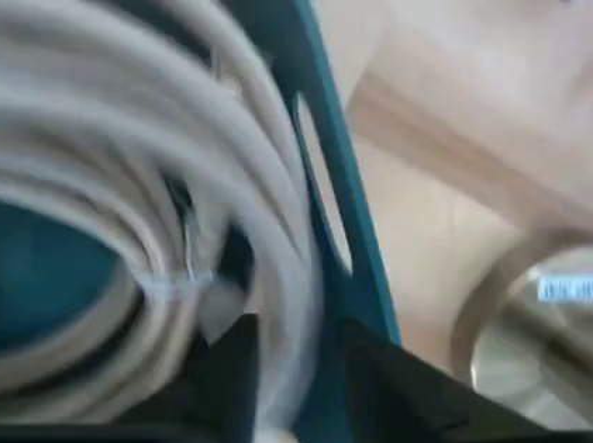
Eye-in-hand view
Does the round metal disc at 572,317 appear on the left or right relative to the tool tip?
For the round metal disc at 572,317, it's right.
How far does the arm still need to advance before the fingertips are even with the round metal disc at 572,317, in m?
Something like 0.075 m.
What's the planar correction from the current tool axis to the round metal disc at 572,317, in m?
Go 0.123 m to the right and 0.036 m down.
